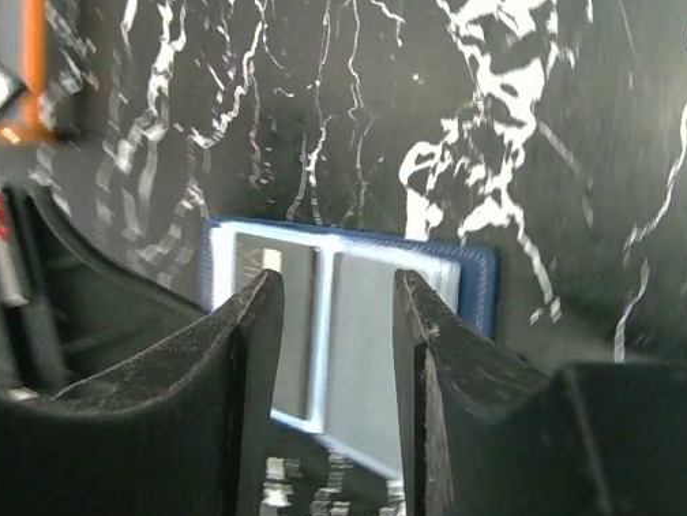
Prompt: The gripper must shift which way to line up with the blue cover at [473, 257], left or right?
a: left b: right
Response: b

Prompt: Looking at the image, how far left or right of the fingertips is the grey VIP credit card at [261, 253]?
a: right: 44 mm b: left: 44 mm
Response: b

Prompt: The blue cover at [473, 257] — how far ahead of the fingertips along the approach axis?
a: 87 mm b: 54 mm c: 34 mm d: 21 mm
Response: b

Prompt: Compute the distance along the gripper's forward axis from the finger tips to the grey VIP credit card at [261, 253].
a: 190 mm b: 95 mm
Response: b

